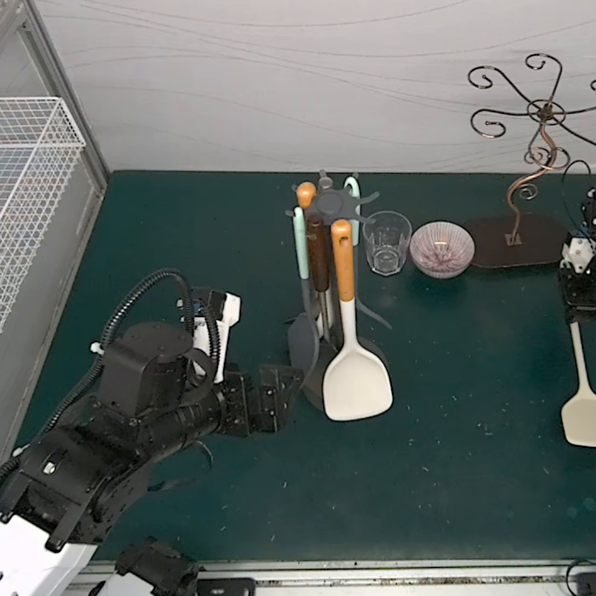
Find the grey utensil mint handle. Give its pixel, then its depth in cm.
(303, 327), 88.5 cm
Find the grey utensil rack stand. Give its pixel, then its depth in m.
(334, 205), 0.648 m
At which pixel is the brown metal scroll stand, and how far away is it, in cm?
(514, 240), 111.1 cm
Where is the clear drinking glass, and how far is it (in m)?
(385, 232), 1.085 m
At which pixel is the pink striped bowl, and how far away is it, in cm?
(442, 249), 110.1 cm
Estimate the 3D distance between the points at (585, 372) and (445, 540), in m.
0.320
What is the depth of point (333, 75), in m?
1.097
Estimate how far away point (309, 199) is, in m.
0.655
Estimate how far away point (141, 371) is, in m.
0.483
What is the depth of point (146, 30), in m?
1.010
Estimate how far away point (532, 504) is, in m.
0.835
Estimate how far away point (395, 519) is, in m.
0.821
